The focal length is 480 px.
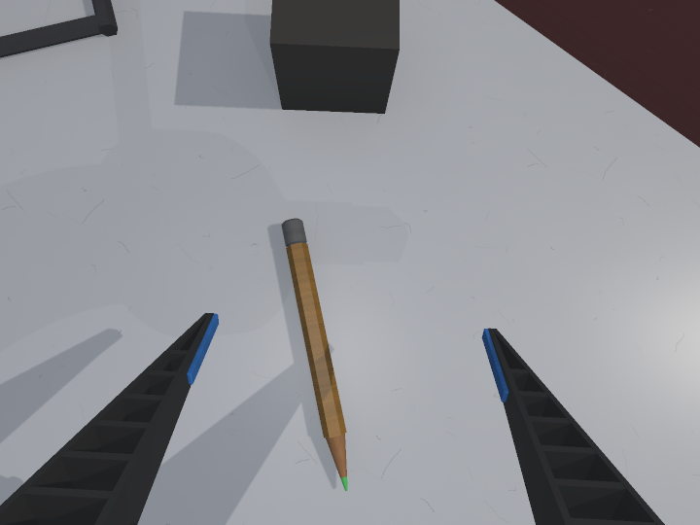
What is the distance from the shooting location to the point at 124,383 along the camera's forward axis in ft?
0.691

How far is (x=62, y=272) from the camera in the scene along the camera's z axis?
21.9 centimetres

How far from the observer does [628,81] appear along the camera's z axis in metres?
0.617

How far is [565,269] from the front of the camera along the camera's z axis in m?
0.229

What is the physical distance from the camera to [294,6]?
7.59 inches

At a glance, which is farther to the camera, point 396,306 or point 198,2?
point 198,2

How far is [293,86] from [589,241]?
0.158m

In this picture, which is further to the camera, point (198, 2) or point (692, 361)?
point (198, 2)

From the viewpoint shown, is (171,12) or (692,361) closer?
(692,361)

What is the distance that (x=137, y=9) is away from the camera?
0.810 ft

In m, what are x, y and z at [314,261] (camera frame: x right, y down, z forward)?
(-0.017, -0.001, 0.225)

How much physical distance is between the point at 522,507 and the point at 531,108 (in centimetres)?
18.8

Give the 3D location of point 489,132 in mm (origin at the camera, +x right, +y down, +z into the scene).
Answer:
(70, -65, 242)

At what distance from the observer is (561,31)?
0.625 meters

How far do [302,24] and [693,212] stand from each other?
206mm

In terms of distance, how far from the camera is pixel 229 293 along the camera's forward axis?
0.723 ft

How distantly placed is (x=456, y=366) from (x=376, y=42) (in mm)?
142
